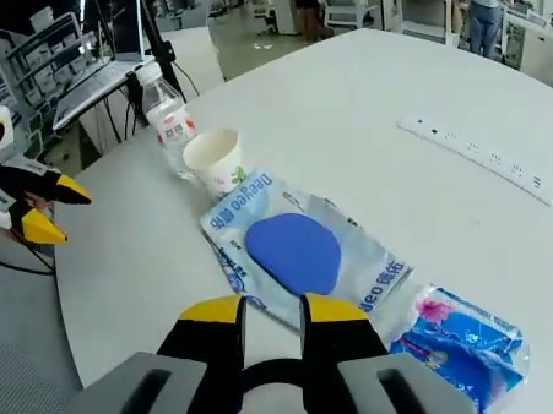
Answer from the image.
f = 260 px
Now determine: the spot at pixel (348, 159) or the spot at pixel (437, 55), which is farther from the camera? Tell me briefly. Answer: The spot at pixel (437, 55) sits farther back.
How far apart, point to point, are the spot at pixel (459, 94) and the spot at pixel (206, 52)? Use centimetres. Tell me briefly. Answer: Roughly 190.8 centimetres in a straight line.
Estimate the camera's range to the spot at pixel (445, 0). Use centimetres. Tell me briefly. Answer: Roughly 105.7 centimetres.
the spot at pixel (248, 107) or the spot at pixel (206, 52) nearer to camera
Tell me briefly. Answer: That would be the spot at pixel (248, 107).
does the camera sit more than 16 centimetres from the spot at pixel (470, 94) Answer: Yes
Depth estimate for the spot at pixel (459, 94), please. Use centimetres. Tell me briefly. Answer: Roughly 40.3 centimetres.
